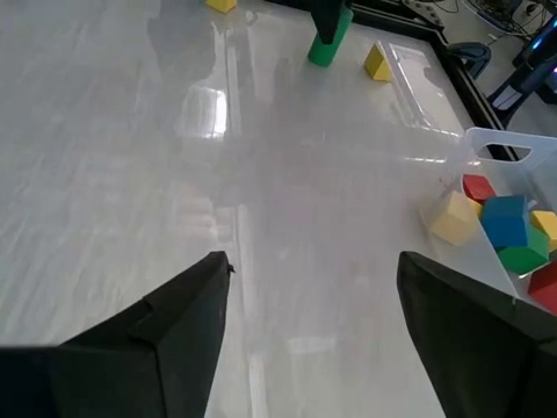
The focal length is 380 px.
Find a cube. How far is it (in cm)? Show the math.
Position in the image: (504, 218)
Edges: (504, 196), (504, 246)
Apparent size = 246 − 196 = 50 px
Actual size ≈ 4.2 cm
Distance = focal length × actual size ÷ apparent size = 380 × 4.2 ÷ 50 = 31.9 cm
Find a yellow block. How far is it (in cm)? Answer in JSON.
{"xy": [545, 220], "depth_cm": 34.0}
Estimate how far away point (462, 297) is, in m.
0.07
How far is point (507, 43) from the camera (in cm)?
300.8
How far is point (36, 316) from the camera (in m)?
0.21
